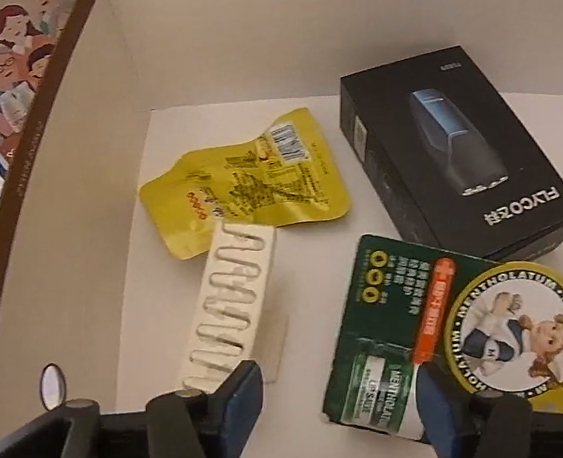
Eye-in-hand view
[INFO] white ribbed clip pixel: (232, 312)
[INFO] d(pixel (155, 318), the yellow pouch at (245, 185)): 85 millimetres
[INFO] larger camera distance pixel (29, 434) or pixel (483, 124): Pixel (483, 124)
